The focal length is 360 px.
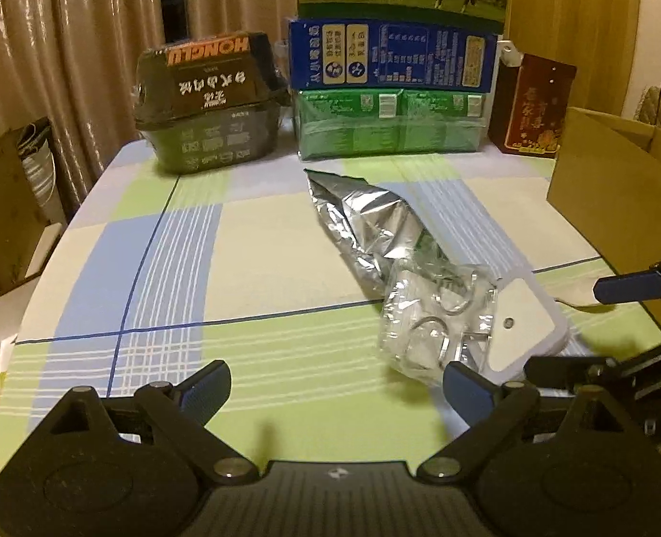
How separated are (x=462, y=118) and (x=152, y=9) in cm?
115.7

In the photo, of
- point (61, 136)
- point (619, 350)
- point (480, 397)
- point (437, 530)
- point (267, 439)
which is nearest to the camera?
point (437, 530)

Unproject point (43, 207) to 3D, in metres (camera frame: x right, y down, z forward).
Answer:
(-1.035, -0.229, 0.971)

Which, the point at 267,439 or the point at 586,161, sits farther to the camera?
the point at 586,161

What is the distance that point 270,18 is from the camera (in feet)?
3.434

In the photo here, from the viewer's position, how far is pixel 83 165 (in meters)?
1.150

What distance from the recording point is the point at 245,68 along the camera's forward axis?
0.361 meters

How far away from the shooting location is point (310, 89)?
38.8 cm

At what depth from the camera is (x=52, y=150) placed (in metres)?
1.007

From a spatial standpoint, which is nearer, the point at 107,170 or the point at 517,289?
the point at 517,289

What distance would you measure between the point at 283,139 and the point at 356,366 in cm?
38.7

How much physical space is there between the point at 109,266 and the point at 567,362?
363mm

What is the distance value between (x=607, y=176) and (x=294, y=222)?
0.322 meters

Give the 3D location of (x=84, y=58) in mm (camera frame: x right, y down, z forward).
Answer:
(-912, -785, 916)

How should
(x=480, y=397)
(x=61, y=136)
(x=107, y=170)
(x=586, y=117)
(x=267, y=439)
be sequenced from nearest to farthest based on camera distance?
(x=480, y=397) < (x=267, y=439) < (x=586, y=117) < (x=107, y=170) < (x=61, y=136)

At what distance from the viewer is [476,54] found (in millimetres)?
377

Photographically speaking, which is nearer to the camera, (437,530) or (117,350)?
(437,530)

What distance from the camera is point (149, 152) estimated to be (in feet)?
1.621

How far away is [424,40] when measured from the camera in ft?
1.185

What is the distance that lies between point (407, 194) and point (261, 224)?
0.161 m

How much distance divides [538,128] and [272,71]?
0.384 m

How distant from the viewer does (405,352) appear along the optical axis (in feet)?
0.577

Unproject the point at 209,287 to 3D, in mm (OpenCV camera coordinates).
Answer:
(-97, 15, 277)
